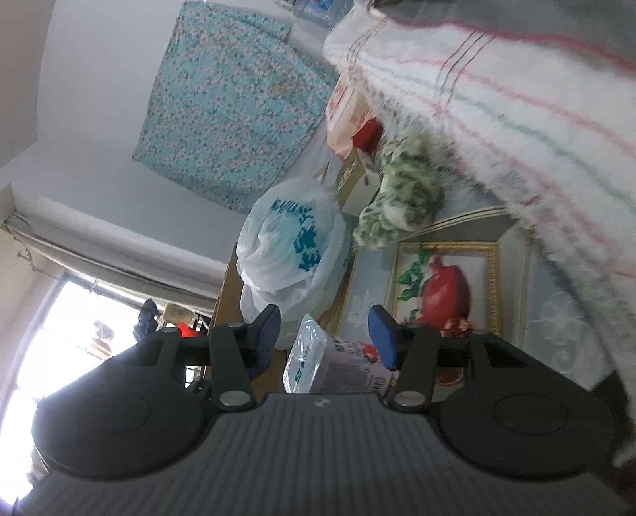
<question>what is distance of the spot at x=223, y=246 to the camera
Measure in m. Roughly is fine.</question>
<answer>Roughly 2.01 metres</answer>
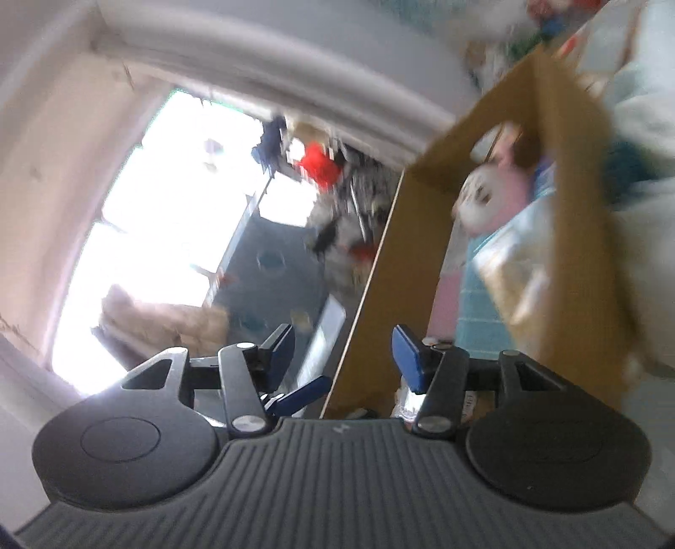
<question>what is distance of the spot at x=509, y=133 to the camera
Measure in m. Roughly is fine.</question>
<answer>Roughly 0.30 metres</answer>
